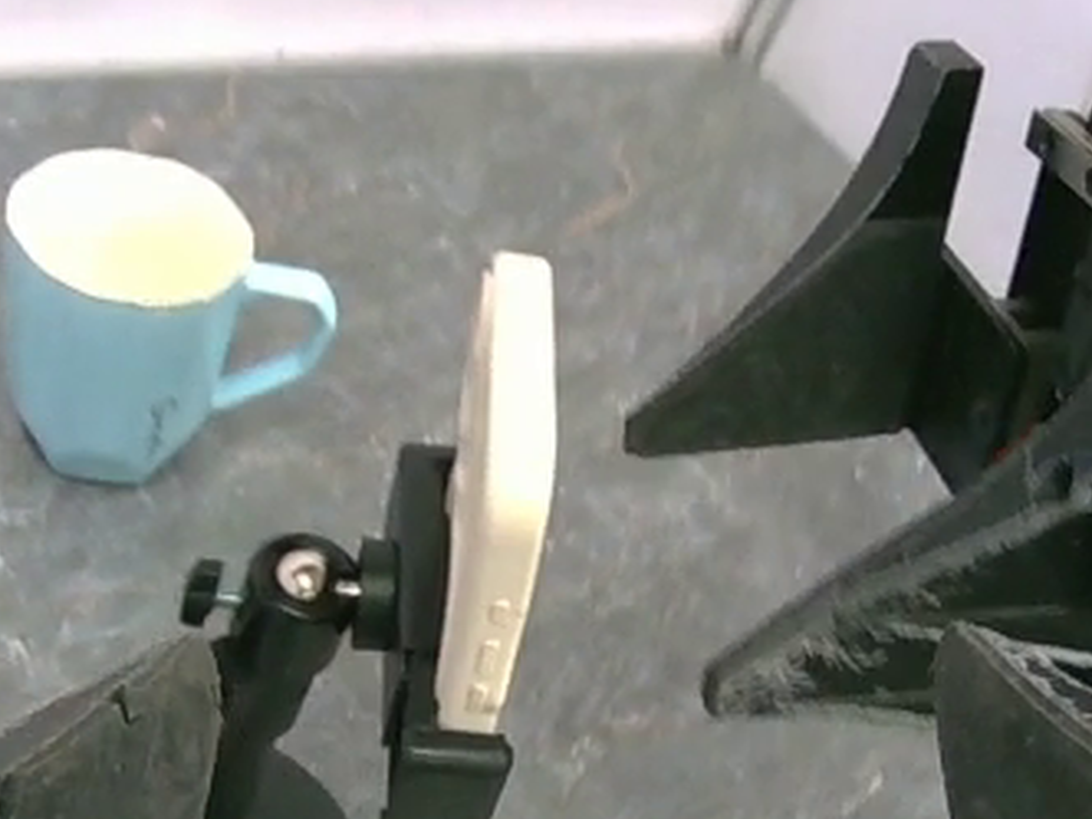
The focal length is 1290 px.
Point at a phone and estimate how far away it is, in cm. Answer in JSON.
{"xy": [501, 481], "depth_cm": 22.7}
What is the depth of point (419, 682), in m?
0.278
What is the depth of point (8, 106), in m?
0.641
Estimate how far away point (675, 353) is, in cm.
70.7
